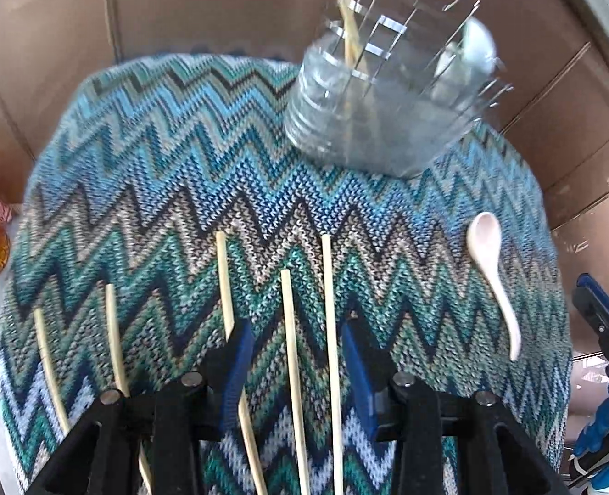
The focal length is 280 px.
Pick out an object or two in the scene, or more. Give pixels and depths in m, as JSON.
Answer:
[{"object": "knitted cloth", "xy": [210, 163], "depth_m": 0.194}]

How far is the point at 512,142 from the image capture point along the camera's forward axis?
0.370 m

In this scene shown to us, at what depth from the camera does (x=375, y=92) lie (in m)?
0.149

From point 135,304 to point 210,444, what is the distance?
9.6 cm

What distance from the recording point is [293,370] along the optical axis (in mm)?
155

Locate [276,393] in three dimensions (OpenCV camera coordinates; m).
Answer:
(-0.016, 0.086, 0.150)

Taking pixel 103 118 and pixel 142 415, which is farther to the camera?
pixel 103 118

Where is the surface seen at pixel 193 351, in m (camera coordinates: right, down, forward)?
(-0.064, 0.060, 0.147)

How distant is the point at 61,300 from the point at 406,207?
27.2cm

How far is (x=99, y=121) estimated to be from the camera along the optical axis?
0.177 metres

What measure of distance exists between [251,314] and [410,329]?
112mm

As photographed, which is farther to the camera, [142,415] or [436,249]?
[436,249]

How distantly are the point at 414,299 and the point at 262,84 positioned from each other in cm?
23.8

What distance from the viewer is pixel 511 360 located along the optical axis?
20.2cm

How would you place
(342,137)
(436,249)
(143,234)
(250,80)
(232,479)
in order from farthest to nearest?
(250,80)
(436,249)
(342,137)
(143,234)
(232,479)

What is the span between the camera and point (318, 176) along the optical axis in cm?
21.5

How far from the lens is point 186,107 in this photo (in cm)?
20.9

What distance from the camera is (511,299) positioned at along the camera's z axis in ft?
0.746
